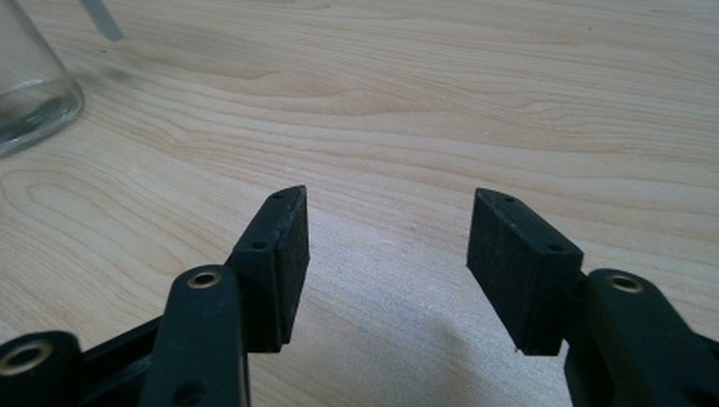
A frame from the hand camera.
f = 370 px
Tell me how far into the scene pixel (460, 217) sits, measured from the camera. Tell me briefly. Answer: 6.2 inches, roughly.
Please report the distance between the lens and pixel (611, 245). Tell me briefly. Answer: It's 5.7 inches away.
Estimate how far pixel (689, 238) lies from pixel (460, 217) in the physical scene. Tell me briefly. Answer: About 3.5 inches.
